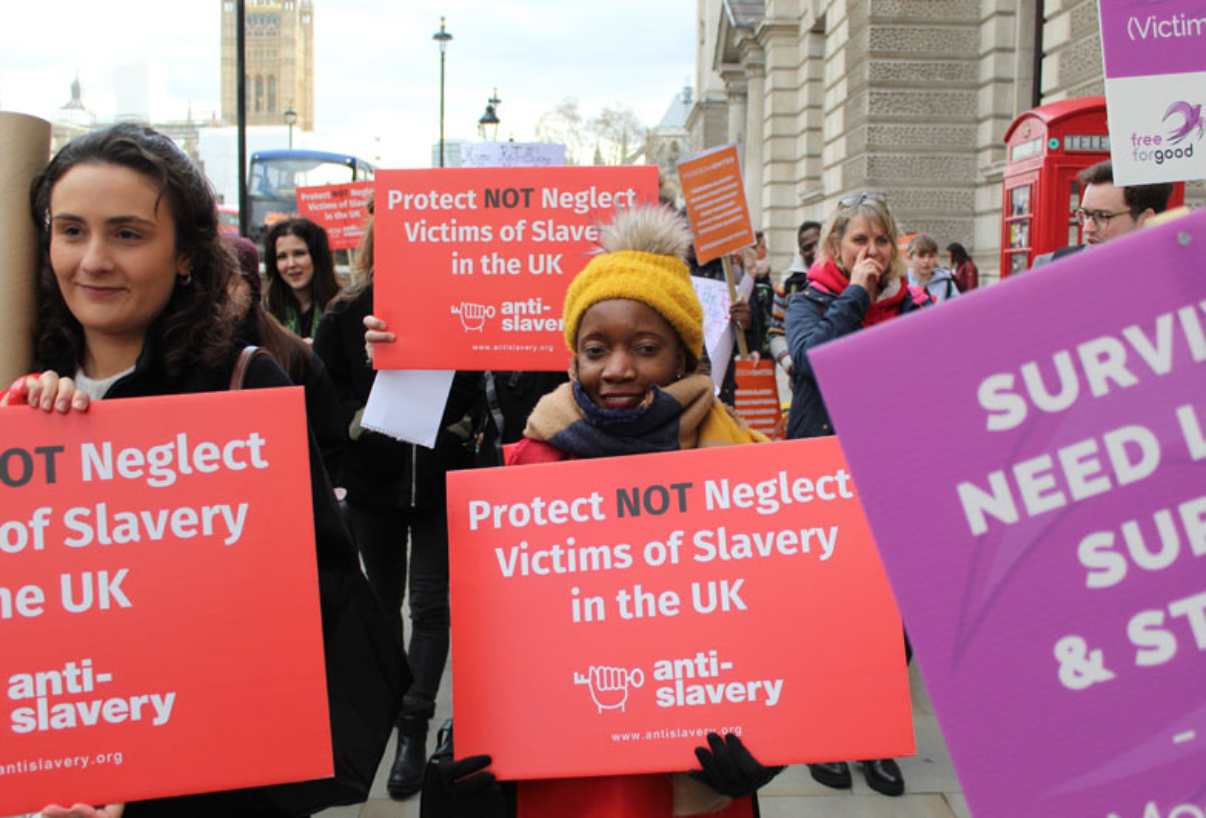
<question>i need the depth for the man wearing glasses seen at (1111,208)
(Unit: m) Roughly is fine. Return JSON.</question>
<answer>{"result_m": 4.2}</answer>
